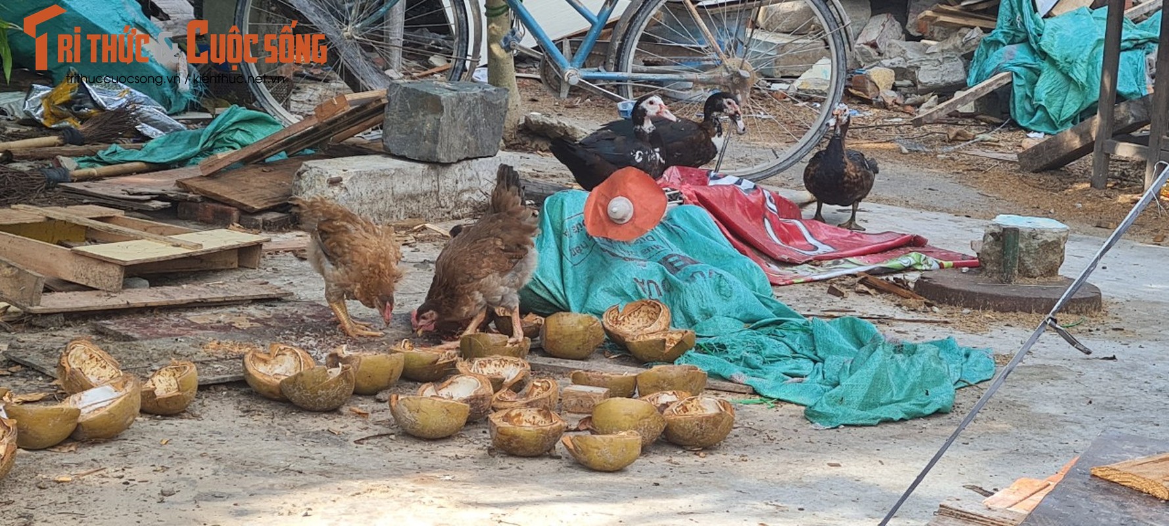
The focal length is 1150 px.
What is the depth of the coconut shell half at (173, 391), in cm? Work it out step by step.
Opposite edges: (141, 389), (198, 388)
True size ≈ 18.3 cm
Size in the image = sqrt((198 - 141)^2 + (389 - 388)^2) = 57 px
Distance = focal length * true size / size in the image = 1150 * 18.3 / 57 = 369.2 cm
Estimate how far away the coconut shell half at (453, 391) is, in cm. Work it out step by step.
Opposite edges: (426, 383), (486, 415)
True size ≈ 22.8 cm
Size in the image = sqrt((486 - 426)^2 + (415 - 383)^2) = 68 px
Distance = focal length * true size / size in the image = 1150 * 22.8 / 68 = 385.6 cm
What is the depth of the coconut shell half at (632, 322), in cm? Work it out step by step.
Opposite edges: (603, 329), (668, 308)
True size ≈ 29.1 cm
Size in the image = sqrt((668 - 603)^2 + (329 - 308)^2) = 68 px
Distance = focal length * true size / size in the image = 1150 * 29.1 / 68 = 492.1 cm
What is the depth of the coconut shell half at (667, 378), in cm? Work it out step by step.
Opposite edges: (636, 381), (707, 378)
True size ≈ 25.4 cm
Size in the image = sqrt((707 - 636)^2 + (381 - 378)^2) = 71 px
Distance = focal length * true size / size in the image = 1150 * 25.4 / 71 = 411.4 cm
